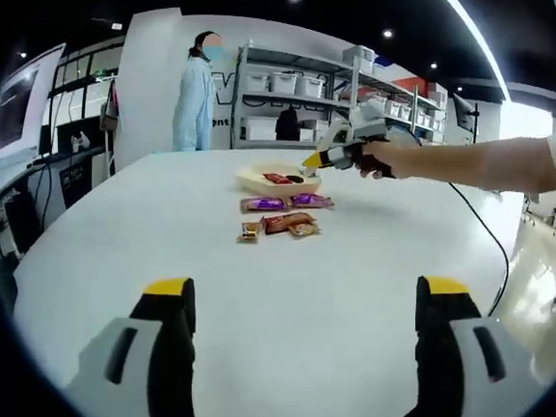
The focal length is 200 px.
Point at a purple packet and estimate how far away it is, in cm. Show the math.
Position in the image: (259, 204)
Opposite edges: (240, 205), (285, 203)
Size in the image = √((285 − 240)² + (205 − 203)²) = 45 px
Physical size ≈ 8.1 cm
Distance = focal length × physical size ÷ size in the image = 200 × 8.1 ÷ 45 = 36.0 cm
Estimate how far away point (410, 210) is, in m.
0.41
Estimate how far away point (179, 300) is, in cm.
7.3
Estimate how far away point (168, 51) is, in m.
1.77
